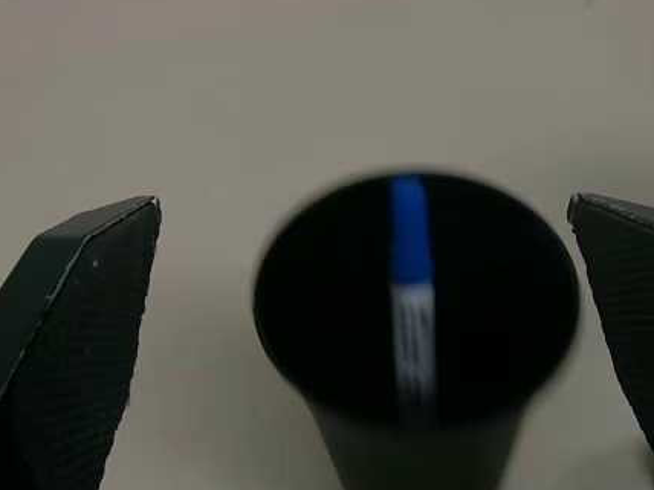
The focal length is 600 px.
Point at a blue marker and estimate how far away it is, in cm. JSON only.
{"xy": [405, 269], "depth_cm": 16.6}
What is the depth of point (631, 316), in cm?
8.5
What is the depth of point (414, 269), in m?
0.165
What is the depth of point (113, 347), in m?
0.081
